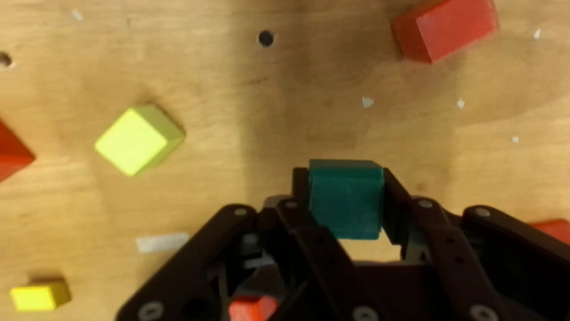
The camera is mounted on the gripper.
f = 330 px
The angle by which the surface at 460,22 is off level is 1°.
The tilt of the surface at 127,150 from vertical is 90°.
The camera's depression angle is 68°.
